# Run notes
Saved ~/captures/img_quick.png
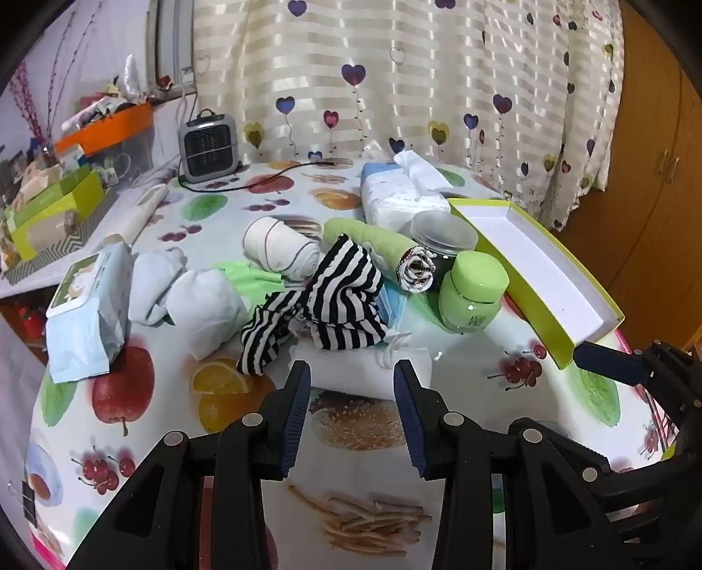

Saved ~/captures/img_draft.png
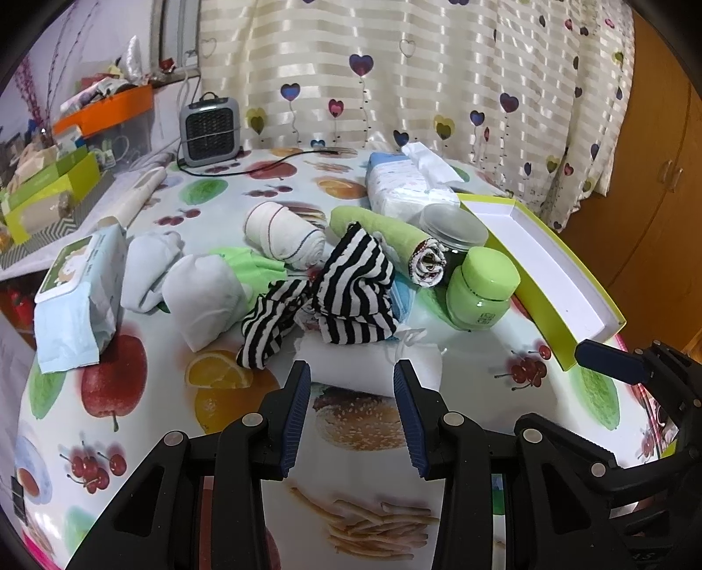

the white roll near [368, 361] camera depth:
7 inches
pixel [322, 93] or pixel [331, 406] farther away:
pixel [322, 93]
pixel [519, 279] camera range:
8 inches
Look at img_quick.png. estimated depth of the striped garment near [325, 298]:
6 inches
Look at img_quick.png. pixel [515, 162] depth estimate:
28 inches
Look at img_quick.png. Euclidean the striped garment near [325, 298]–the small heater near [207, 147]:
18 inches
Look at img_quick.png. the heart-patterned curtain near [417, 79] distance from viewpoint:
20 inches
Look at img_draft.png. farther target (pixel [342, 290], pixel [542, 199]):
pixel [542, 199]
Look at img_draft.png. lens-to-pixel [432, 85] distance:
21 inches
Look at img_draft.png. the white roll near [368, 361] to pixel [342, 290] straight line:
2 inches
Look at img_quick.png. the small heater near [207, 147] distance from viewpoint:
16 inches
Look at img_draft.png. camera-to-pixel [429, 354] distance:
7 inches
